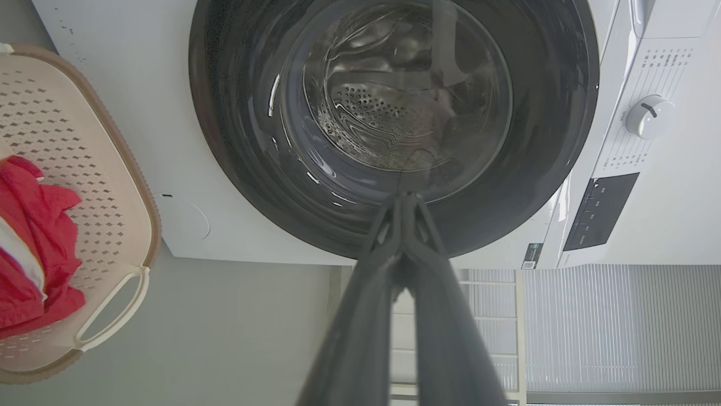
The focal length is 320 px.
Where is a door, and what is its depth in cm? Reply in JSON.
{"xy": [254, 174], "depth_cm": 45.7}
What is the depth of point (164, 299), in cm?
64.2
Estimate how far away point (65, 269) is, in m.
0.365
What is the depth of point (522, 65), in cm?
37.7
